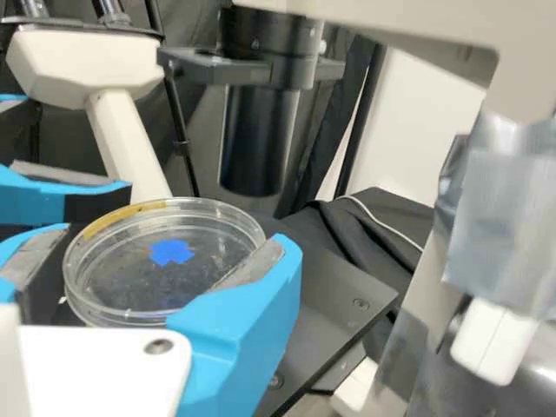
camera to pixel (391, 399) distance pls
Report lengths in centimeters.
20 centimeters

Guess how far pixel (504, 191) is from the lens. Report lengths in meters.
0.13 meters

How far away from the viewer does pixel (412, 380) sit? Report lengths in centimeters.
19 centimeters

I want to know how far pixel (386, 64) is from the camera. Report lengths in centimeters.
102 centimeters

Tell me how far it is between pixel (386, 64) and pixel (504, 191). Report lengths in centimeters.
99 centimeters

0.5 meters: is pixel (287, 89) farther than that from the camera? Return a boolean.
False

